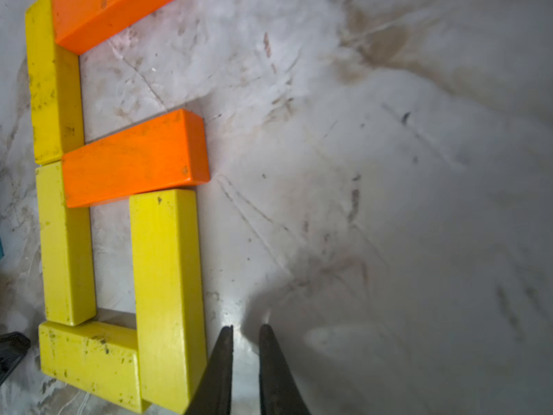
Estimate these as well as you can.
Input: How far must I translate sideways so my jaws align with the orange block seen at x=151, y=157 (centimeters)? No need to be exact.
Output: left: 4
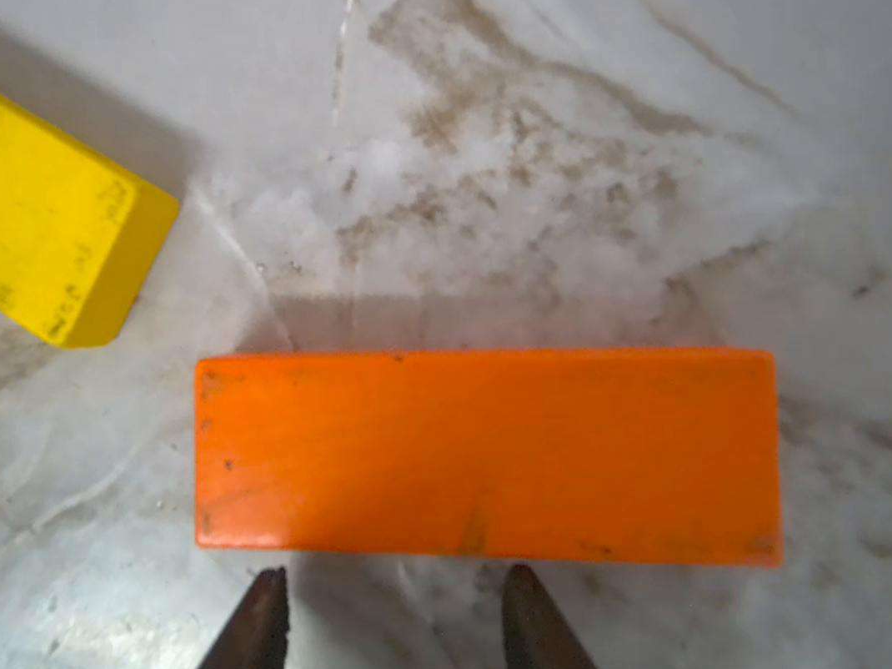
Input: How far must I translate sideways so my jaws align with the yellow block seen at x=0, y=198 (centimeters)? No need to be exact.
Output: left: 7
